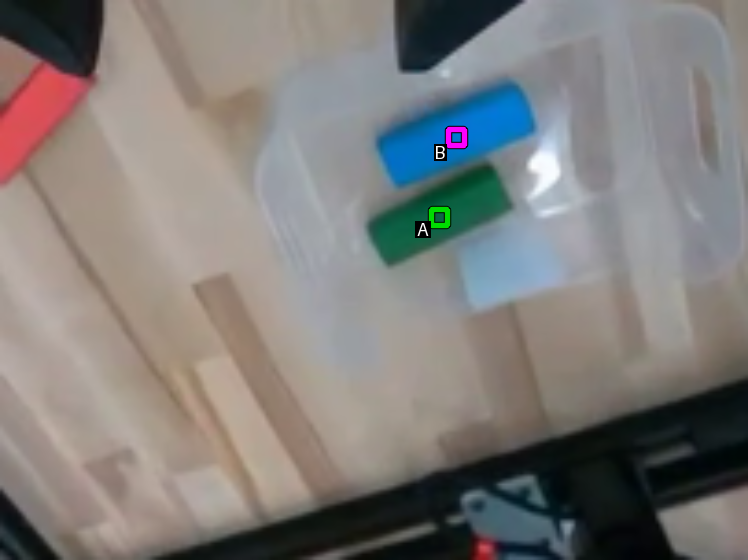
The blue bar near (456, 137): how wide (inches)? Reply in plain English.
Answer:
Approximately 1.1 inches.
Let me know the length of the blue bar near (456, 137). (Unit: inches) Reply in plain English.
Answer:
Around 3.1 inches long.
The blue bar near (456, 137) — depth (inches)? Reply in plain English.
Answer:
15.4 inches.
